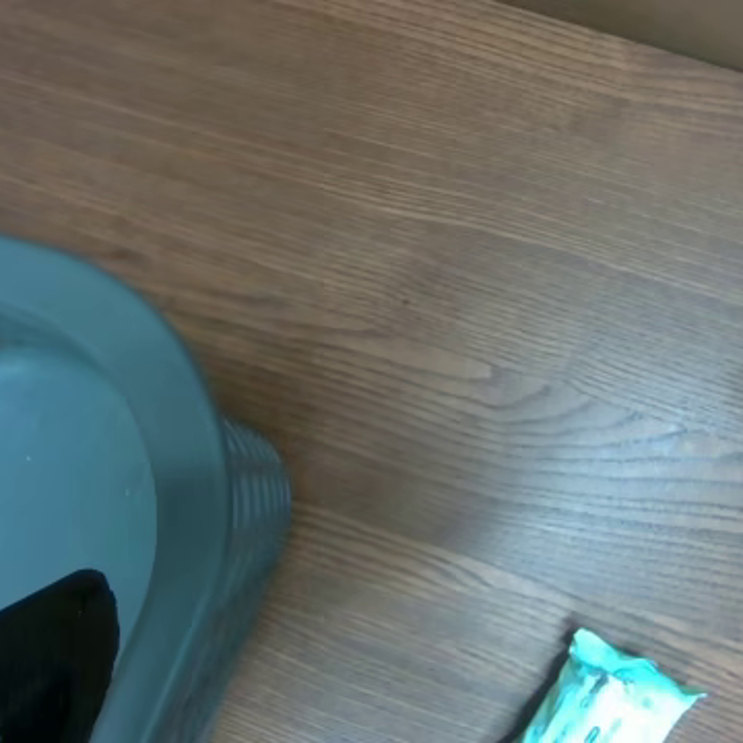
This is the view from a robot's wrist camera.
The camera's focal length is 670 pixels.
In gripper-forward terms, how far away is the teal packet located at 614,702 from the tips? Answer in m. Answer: ~0.192 m
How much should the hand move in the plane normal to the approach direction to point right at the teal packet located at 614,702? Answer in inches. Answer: 3.5 in to the right and 10.5 in down
